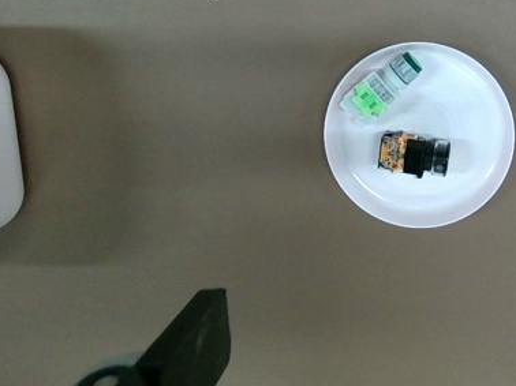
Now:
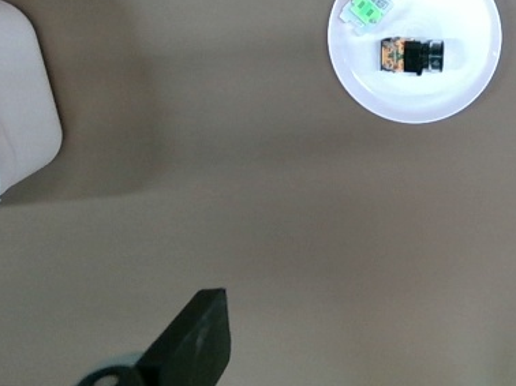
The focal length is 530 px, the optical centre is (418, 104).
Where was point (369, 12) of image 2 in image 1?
[372, 105]
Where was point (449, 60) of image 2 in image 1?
[455, 163]
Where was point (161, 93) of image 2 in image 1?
[138, 162]
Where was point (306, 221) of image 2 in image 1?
[279, 317]
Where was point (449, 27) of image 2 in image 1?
[458, 127]
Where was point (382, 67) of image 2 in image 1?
[380, 164]
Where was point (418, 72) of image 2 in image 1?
[418, 175]
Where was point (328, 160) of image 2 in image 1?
[310, 254]
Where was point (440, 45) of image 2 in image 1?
[446, 147]
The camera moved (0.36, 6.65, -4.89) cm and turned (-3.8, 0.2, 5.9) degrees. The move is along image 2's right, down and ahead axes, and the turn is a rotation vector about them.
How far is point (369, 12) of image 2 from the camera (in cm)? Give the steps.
Match in image 1: (372, 105)
Lens distortion: small
Without the rotation = (372, 105) rotated by (3.8, -0.2, -5.9) degrees = (369, 75)
Parallax in y = 75 − 12 = 63 px
Pixels from centre = 75 − 104 = -29 px
Depth = (focal length × move down − pixels from centre × move ahead) ÷ parallax = (530 × 6.65 − (-29) × (-4.89)) ÷ 63 = (3524.5 − 141.81) ÷ 63 = 3382.69 ÷ 63 = 53.7 cm
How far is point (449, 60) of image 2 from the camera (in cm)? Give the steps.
Match in image 1: (455, 163)
Lens distortion: small
Without the rotation = (455, 163) rotated by (3.8, -0.2, -5.9) degrees = (457, 124)
Parallax in y = 124 − 60 = 64 px
Pixels from centre = 124 − 104 = 20 px
Depth = (focal length × move down − pixels from centre × move ahead) ÷ parallax = (530 × 6.65 − 20 × (-4.89)) ÷ 64 = (3524.5 − (-97.8)) ÷ 64 = 3622.3 ÷ 64 = 56.6 cm
